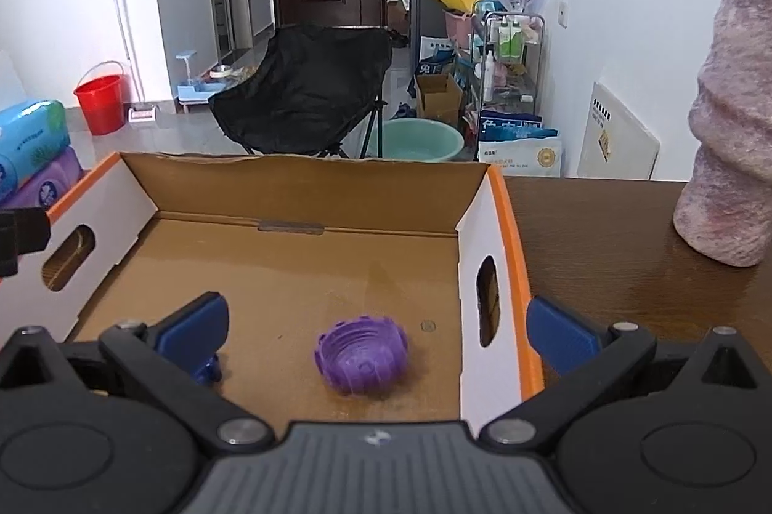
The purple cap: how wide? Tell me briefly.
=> Close to 0.054 m.
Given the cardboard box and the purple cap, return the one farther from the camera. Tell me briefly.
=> It would be the cardboard box.
